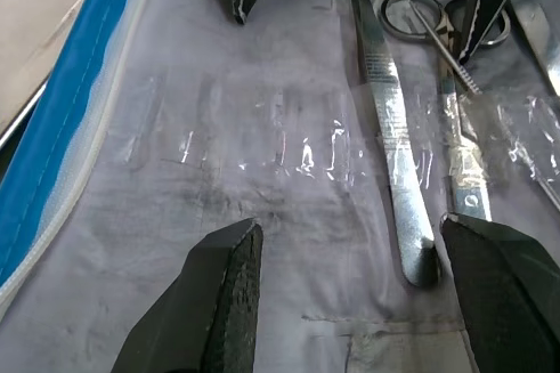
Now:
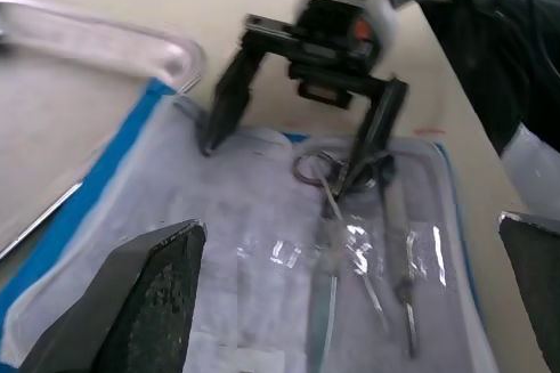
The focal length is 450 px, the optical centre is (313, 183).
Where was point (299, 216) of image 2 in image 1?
[411, 96]
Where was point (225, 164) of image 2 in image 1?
[272, 30]
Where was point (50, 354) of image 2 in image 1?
on the gripper
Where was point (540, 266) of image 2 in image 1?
on the gripper
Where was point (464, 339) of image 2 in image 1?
out of view
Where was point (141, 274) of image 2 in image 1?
on the gripper
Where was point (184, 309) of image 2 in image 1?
on the gripper
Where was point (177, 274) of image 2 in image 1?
on the gripper
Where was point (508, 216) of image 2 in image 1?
on the gripper
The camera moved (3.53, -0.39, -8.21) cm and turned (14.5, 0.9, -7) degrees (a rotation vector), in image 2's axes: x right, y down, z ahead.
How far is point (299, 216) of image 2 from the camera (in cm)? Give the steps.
Match in image 1: (411, 96)
Lens distortion: small
Corrected for the turn = (411, 96) rotated by (-14.5, -0.9, 7) degrees = (405, 223)
Disparity in x = 405 − 299 = 106 px
Pixels from centre = 405 − 313 = 92 px
Depth = (focal length × move right − pixels from centre × move ahead) / disparity = (450 × 3.53 − 92 × (-8.21)) / 106 = (1588.5 − (-755.32)) / 106 = 2343.82 / 106 = 22.1 cm
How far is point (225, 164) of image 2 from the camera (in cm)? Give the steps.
Match in image 1: (272, 30)
Lens distortion: small
Corrected for the turn = (272, 30) rotated by (-14.5, -0.9, 7) degrees = (278, 145)
Disparity in x = 278 − 225 = 53 px
Pixels from centre = 278 − 313 = -35 px
Depth = (focal length × move right − pixels from centre × move ahead) / disparity = (450 × 3.53 − (-35) × (-8.21)) / 53 = (1588.5 − 287.35) / 53 = 1301.15 / 53 = 24.6 cm
